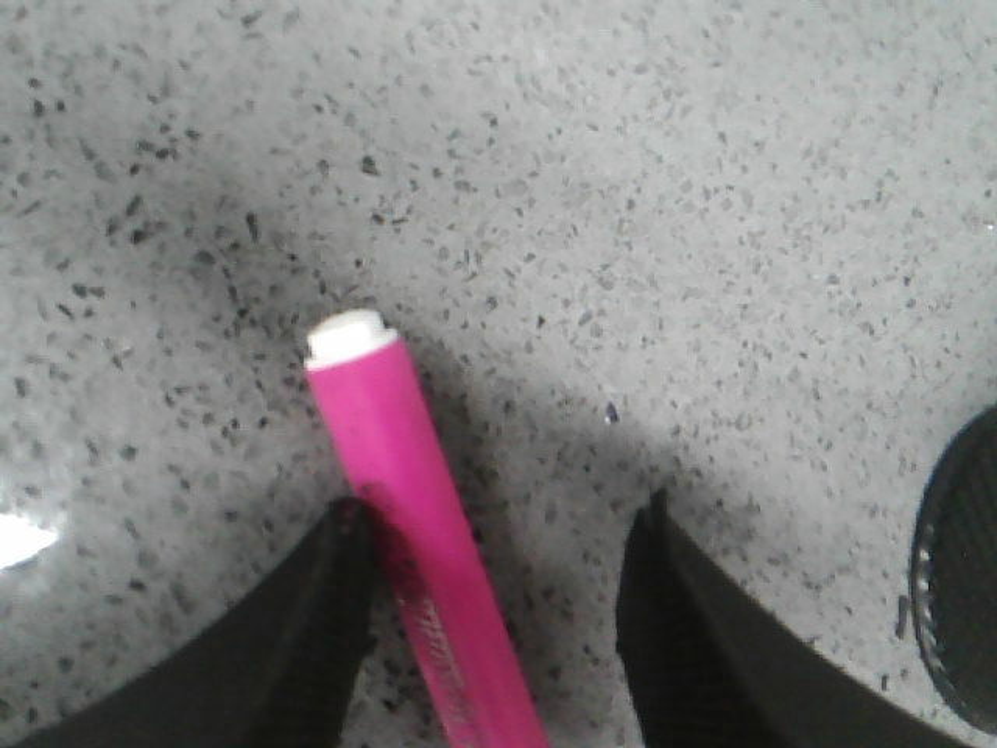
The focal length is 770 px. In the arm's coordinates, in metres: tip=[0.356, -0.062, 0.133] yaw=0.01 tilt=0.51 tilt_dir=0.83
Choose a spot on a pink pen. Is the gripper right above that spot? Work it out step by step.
Pink pen: pixel (413, 499)
Spot straight below the gripper: (479, 549)
Gap right in the picture ≈ -0.012 m
Gap up in the picture ≈ 0.009 m
Picture right, in the arm's axes = (cos(yaw), sin(yaw)) = (cos(0.01), sin(0.01)) = (1.000, 0.010)
Picture up, in the arm's axes = (-sin(yaw), cos(yaw)) = (-0.010, 1.000)
Move = gap right × picture right + gap up × picture up = -0.012 × (1.000, 0.010) + 0.009 × (-0.010, 1.000) = (-0.012, 0.009) m
Goal = tip + move = (0.356, -0.062) + (-0.012, 0.009) = (0.344, -0.053) m
Distance to move = √((-0.012)² + 0.009²) = 0.015 m
Lined up (within 0.02 m)? 0.015 < 0.02, so yes
